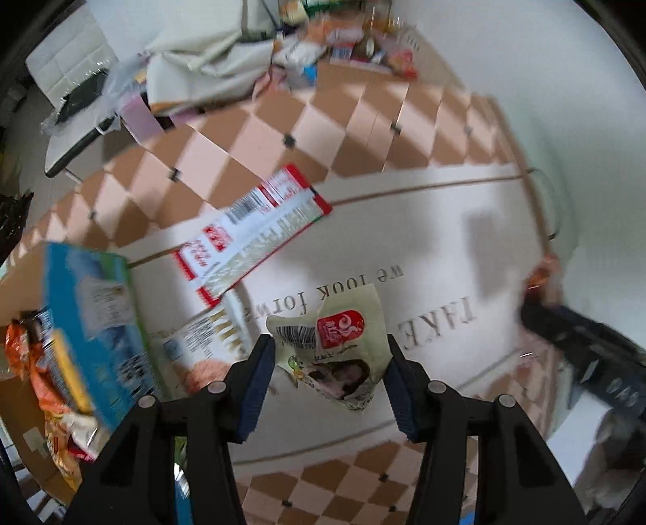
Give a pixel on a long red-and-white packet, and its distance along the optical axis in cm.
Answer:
(255, 238), 20.8 cm

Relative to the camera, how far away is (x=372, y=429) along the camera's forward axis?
0.674 ft

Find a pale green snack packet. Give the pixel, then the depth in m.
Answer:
(335, 343), 0.098 m

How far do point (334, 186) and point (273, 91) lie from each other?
0.609 m

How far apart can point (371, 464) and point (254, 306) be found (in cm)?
21.4

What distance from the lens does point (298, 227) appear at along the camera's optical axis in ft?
0.705

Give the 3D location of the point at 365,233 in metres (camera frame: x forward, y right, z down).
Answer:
(0.224, 0.039, -0.026)

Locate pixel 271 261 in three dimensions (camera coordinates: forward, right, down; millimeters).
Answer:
(209, -44, -1)

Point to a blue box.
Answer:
(94, 323)

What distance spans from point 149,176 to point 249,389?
236 millimetres

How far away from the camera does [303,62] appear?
52.0cm

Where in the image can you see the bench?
[424,250]

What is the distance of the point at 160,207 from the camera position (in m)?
0.197

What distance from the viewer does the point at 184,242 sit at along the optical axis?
0.198 metres

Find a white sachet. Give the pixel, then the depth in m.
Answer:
(202, 347), 0.190 m

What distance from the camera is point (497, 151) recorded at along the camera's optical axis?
272 mm

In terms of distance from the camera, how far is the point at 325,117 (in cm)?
23.1

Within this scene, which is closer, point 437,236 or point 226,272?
point 226,272

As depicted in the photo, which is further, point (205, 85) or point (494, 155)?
point (205, 85)

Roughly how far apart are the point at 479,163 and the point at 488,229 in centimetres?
9.1

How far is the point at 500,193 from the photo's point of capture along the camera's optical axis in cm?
26.1

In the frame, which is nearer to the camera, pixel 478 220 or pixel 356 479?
pixel 356 479
